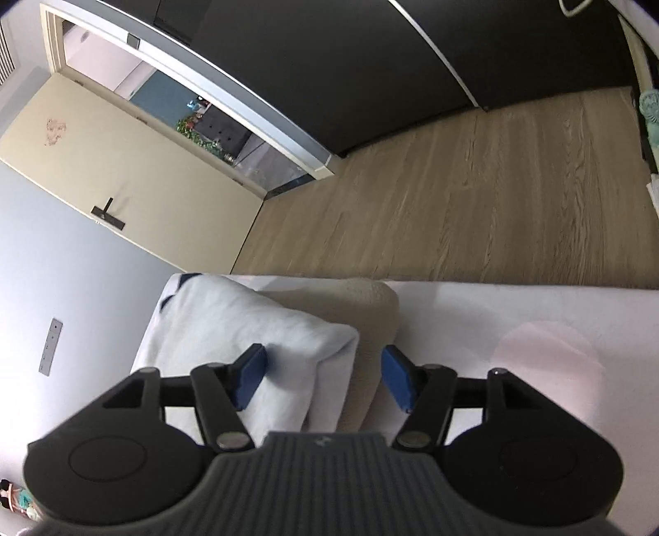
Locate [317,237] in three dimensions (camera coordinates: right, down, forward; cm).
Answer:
(-3.9, -17.9, 143.4)

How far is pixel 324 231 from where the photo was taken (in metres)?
1.41

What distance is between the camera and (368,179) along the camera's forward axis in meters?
1.31

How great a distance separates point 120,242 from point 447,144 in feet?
6.52

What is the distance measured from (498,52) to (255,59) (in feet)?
3.15

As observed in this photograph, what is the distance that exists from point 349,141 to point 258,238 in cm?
91.3

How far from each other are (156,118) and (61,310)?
4.959 ft

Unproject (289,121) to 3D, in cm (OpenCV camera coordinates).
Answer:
(-18.4, -79.0, 142.9)

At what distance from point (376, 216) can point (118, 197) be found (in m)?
1.66

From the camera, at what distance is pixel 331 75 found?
40.87 inches

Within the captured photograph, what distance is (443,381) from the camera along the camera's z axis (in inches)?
3.14

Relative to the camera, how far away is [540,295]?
15.3 cm

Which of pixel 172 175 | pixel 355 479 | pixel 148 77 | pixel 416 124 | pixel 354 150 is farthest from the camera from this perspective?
pixel 148 77

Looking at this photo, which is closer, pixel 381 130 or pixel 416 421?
pixel 416 421

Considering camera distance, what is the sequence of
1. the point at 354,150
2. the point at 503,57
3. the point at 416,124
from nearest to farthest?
the point at 503,57 < the point at 416,124 < the point at 354,150

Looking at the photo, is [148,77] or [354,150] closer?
[354,150]

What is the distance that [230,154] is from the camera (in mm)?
3826

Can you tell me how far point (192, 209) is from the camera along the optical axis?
1980 millimetres

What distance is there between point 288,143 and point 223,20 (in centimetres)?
75.4

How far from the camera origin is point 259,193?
2.30 m

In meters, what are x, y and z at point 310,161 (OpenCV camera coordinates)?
(-0.083, -0.618, 1.591)

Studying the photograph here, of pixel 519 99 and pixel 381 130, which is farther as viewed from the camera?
pixel 381 130

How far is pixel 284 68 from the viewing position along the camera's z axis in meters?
1.07
